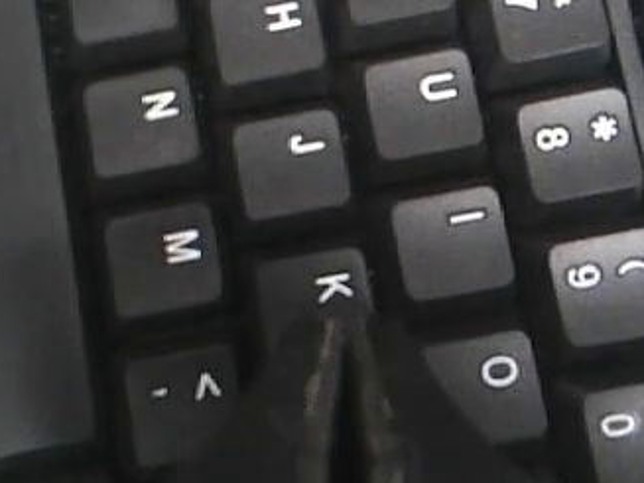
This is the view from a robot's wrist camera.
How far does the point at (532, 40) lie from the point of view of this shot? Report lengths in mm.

Roughly 128mm.

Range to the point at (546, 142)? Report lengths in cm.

Roughly 13cm.

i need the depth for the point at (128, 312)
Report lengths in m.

Roughly 0.13m.

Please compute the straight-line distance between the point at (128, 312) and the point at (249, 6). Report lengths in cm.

Roughly 4cm.

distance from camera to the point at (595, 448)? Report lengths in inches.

Roughly 5in.

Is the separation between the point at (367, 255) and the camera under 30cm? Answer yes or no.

Yes.

